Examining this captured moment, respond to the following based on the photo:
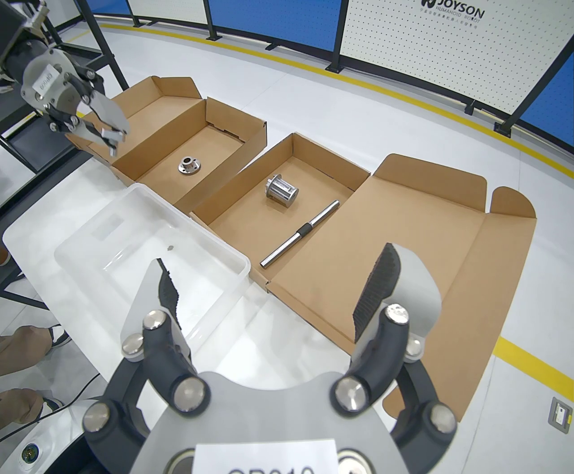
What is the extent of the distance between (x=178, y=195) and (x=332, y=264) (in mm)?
387

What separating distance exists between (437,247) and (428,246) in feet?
0.040

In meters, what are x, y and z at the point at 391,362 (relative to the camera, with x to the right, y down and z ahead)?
(0.033, 0.039, 0.065)

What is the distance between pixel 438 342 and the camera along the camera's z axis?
0.242 metres

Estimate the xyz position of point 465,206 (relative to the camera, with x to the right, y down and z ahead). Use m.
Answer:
(0.316, -0.051, 0.362)

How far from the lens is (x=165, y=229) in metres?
0.462

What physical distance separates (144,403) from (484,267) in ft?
1.744

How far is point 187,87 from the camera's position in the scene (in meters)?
0.578

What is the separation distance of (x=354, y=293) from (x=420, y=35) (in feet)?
5.212

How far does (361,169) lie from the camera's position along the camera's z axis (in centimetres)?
45.7

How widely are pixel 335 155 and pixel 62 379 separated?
3.770ft

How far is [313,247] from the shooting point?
14.42 inches

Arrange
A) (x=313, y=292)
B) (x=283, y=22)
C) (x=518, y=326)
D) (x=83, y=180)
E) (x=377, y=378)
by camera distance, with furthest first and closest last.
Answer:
1. (x=283, y=22)
2. (x=83, y=180)
3. (x=518, y=326)
4. (x=313, y=292)
5. (x=377, y=378)

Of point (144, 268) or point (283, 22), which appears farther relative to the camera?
point (283, 22)

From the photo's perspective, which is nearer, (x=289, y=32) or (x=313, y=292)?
(x=313, y=292)

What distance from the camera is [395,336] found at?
70 millimetres

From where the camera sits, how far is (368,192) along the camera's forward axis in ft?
1.364

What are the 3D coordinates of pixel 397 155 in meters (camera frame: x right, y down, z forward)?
(0.209, -0.146, 0.389)

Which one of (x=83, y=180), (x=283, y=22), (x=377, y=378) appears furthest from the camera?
(x=283, y=22)

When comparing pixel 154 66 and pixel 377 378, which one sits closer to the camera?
pixel 377 378

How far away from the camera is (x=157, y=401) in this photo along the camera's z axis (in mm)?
317

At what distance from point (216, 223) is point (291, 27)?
170.2cm

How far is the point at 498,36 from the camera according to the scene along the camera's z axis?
2.998ft
